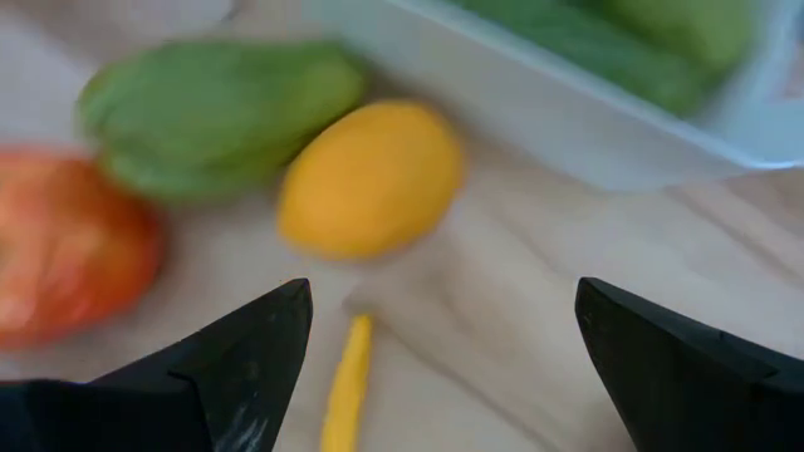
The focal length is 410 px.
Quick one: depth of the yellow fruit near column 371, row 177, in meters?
0.15

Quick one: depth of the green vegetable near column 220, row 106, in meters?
0.14

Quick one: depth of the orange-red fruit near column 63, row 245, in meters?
0.14

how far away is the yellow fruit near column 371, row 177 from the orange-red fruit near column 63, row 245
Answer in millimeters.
107

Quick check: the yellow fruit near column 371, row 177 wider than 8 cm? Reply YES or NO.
NO

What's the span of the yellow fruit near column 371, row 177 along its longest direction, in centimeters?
8

